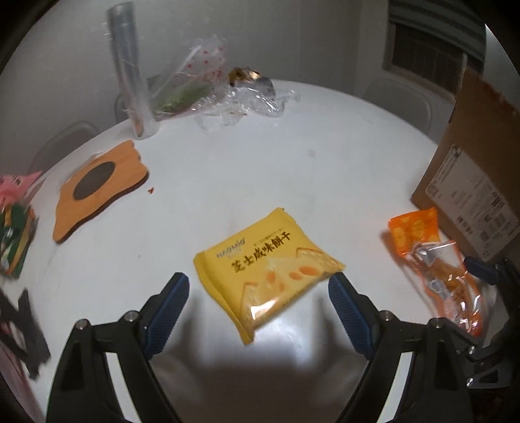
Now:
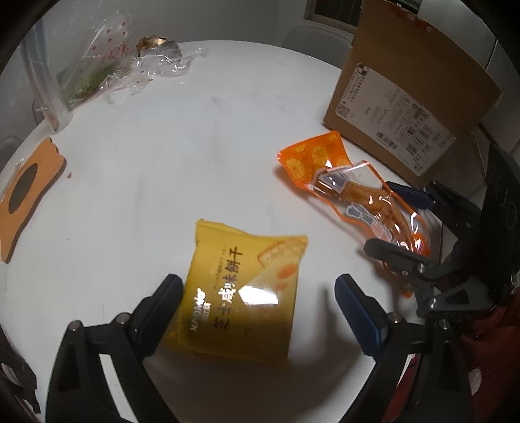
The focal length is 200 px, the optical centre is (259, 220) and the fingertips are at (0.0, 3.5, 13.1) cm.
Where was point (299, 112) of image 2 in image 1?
[387, 181]
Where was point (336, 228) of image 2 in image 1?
[418, 297]
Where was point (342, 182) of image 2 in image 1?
[433, 257]
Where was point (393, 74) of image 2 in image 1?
[481, 159]
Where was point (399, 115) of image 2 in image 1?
[480, 202]
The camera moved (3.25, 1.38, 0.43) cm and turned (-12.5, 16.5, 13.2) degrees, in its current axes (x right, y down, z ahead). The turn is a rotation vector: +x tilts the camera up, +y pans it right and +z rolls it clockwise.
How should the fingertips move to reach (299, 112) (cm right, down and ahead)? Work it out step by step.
In image 1: (387, 181)
Lens distortion: too large to triangulate
Depth ≈ 23.7 cm
Right of the camera ≈ 5.4 cm
Down from the camera ≈ -14.5 cm
Offset = (right, down, depth) - fingertips = (5.4, -14.5, 23.7) - (0.0, 3.5, 13.1) = (5.4, -18.0, 10.6) cm
Between the fingers? no
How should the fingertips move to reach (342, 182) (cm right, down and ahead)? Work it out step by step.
In image 1: (433, 257)
Lens distortion: too large to triangulate
Depth ≈ 16.3 cm
Right of the camera ≈ 7.4 cm
Down from the camera ≈ -3.3 cm
Offset = (right, down, depth) - fingertips = (7.4, -3.3, 16.3) - (0.0, 3.5, 13.1) = (7.4, -6.8, 3.2) cm
Between the fingers? no
